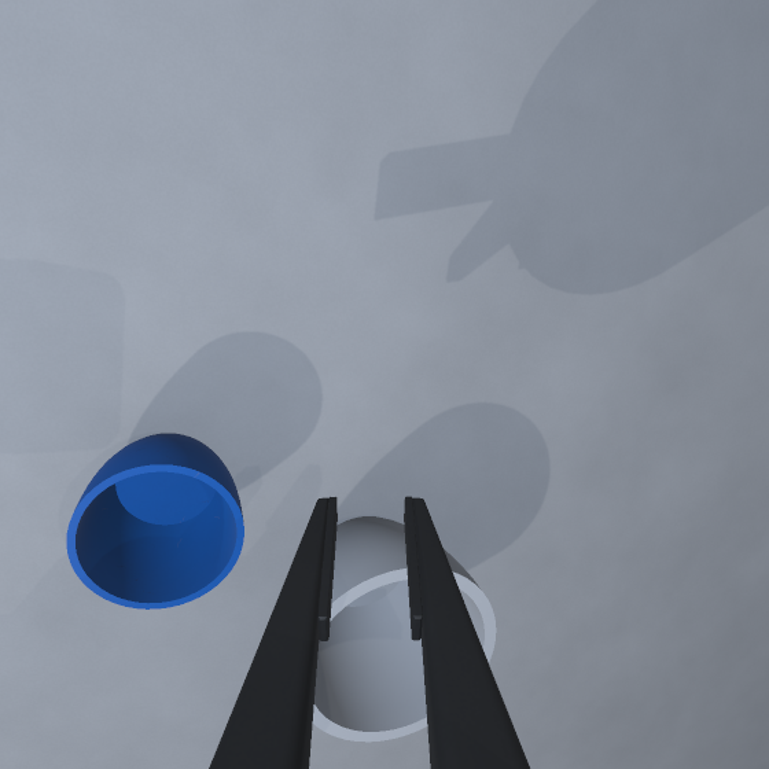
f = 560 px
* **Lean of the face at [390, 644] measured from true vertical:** 17 degrees
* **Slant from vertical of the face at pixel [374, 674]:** 12 degrees
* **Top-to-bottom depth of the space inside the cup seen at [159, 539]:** 1.4 in
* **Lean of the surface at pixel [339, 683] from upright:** 9 degrees
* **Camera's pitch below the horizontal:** 65 degrees
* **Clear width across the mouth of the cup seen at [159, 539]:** 1.7 in
